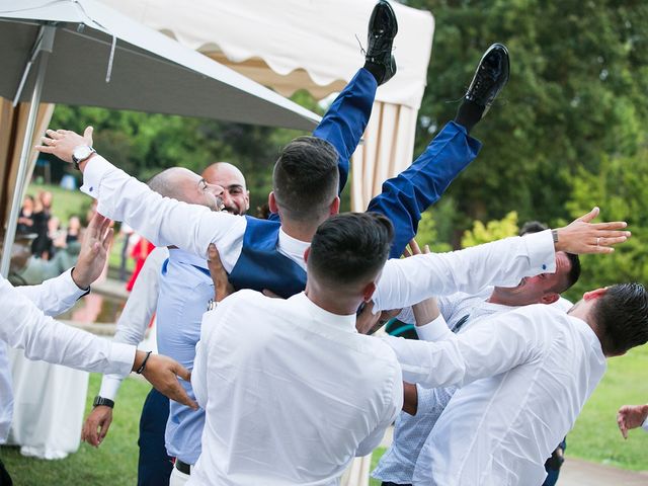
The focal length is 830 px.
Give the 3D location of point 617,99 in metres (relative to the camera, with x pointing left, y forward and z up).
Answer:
(-8.39, 23.75, 4.10)

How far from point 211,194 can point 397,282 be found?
53.5 inches

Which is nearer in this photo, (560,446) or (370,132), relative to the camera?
(560,446)

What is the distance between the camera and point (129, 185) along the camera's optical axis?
245 cm

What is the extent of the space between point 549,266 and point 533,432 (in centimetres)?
52

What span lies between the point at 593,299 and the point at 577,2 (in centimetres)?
2280

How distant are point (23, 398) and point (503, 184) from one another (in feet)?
68.7

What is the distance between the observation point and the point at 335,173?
7.55ft

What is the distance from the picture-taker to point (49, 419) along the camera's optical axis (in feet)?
20.1

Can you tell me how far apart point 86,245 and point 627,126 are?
24.9 meters

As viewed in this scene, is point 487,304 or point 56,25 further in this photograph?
point 56,25

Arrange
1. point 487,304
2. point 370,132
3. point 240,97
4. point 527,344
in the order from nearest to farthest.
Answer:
1. point 527,344
2. point 487,304
3. point 240,97
4. point 370,132

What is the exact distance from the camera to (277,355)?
2.01 metres

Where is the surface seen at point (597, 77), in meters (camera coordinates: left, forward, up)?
(-7.87, 23.86, 4.76)

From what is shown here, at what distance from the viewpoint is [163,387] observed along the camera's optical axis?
8.45 feet

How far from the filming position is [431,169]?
2639 mm

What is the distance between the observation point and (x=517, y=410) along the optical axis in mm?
2508

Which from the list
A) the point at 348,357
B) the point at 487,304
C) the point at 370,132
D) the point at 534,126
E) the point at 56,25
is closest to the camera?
the point at 348,357

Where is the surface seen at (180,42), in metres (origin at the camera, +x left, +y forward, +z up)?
(0.93, 5.39, 1.30)

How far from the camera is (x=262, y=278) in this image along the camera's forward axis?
245cm

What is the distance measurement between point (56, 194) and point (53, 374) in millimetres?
30182

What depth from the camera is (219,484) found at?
205cm
